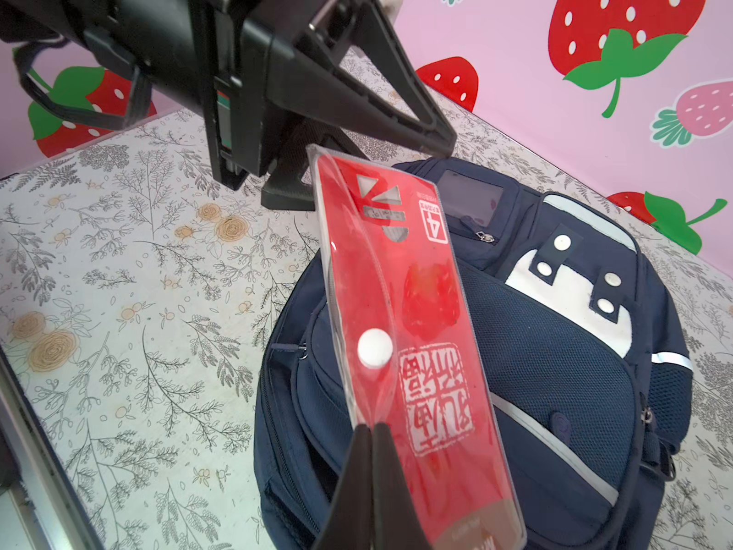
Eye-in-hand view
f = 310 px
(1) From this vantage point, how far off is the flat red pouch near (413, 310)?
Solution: 13.3 cm
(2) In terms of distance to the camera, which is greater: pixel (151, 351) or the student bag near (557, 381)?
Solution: Pixel (151, 351)
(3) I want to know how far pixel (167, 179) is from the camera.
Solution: 42.6 cm
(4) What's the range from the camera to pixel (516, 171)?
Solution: 51.2 cm
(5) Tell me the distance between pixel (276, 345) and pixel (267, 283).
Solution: 11.8 cm
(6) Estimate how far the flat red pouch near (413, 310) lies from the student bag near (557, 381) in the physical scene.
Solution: 17.8 cm
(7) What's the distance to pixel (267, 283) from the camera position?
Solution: 36.4 cm
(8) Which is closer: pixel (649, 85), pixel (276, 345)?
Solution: Pixel (276, 345)
